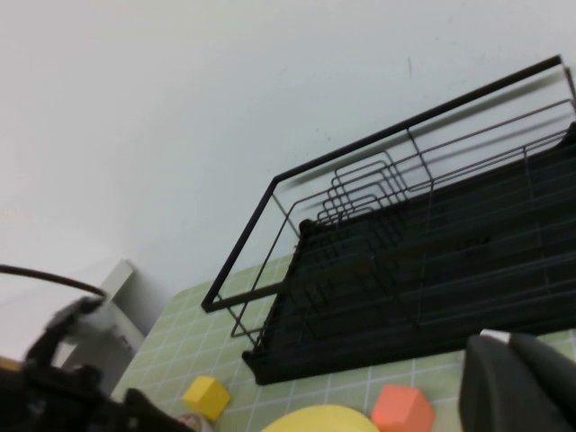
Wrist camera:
* **farthest of the spot at pixel [463, 196] and the spot at pixel [497, 302]:** The spot at pixel [463, 196]
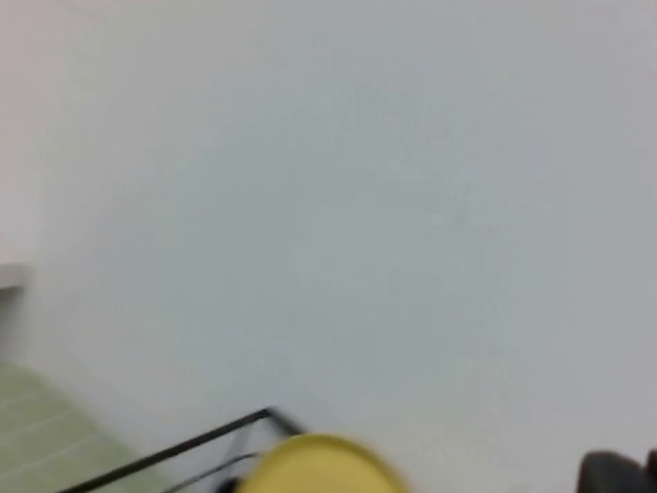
* **farthest of the spot at pixel [370, 199] and the spot at pixel [108, 366]:** The spot at pixel [108, 366]
